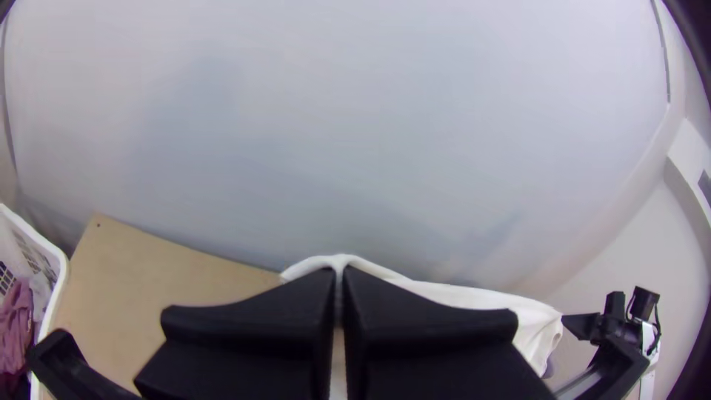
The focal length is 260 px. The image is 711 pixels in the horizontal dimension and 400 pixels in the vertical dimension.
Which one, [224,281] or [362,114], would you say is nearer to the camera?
[362,114]

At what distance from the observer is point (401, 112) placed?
314mm

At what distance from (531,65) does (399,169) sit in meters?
0.274

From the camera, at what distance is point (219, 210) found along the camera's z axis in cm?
39.8

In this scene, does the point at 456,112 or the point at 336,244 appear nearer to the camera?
the point at 456,112

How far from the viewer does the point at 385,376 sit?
3.6 centimetres

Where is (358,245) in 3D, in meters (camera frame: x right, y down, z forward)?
(0.040, 0.079, 0.493)

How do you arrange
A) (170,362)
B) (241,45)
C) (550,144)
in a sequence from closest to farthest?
(170,362) < (241,45) < (550,144)

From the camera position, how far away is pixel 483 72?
271 mm

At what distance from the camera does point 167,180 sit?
13.52 inches

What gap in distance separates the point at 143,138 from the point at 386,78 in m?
0.349

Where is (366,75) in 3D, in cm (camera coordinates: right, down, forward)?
(3.4, -15.4, 27.5)

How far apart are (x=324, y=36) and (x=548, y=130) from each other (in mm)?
414

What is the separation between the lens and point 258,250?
473 millimetres

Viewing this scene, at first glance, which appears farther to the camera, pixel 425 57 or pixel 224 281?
pixel 224 281

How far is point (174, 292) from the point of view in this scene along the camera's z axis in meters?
0.360

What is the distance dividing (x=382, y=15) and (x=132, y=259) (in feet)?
1.780

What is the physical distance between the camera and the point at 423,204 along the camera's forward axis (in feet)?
1.429

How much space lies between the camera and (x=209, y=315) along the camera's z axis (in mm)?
40

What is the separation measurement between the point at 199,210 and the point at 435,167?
396 millimetres

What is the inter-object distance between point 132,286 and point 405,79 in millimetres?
530

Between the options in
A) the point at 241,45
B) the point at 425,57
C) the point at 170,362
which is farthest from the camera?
the point at 425,57

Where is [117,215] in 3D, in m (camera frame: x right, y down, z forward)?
(-0.444, 0.021, 0.373)
